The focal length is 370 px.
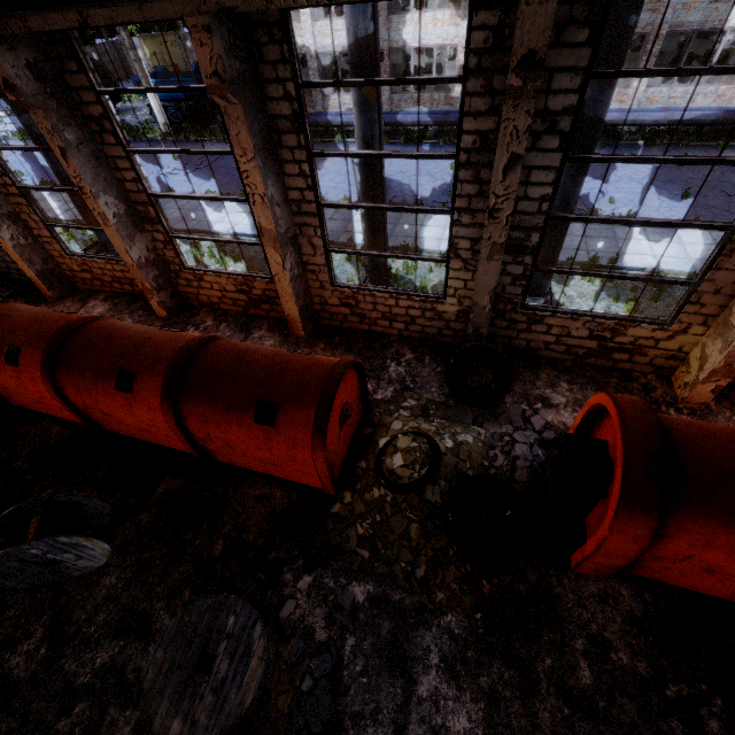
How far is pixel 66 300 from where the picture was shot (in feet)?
40.1

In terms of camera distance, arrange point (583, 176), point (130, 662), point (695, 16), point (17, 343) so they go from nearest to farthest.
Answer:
1. point (130, 662)
2. point (583, 176)
3. point (17, 343)
4. point (695, 16)

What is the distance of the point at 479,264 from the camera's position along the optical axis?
22.2 feet

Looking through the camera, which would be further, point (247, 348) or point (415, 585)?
point (247, 348)

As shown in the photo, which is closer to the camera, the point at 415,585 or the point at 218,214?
the point at 415,585

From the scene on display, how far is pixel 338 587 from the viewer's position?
595cm

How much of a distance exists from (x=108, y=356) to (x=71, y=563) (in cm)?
360

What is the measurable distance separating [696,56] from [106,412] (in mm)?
38816

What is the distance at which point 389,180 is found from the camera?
18.2 m

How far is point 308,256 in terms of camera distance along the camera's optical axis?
8.81 metres

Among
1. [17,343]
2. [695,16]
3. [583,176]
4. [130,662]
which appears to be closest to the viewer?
[130,662]

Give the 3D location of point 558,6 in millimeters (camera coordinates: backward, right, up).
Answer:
(-4734, 2463, 4653)

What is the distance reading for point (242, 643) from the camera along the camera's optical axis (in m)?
4.94

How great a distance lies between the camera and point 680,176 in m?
16.0

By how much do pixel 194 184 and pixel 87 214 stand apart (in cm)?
1004

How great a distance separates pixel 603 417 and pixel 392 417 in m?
3.92

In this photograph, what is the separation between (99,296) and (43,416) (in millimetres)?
4774

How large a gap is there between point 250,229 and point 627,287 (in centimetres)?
1419

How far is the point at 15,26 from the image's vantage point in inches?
236

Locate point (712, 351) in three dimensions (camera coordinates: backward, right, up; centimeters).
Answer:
(-697, 655, 29)

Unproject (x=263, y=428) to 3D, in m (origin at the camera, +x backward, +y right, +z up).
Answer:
(-6.18, -1.75, -1.03)

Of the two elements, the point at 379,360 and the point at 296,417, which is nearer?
the point at 296,417

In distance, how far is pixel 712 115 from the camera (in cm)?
1744
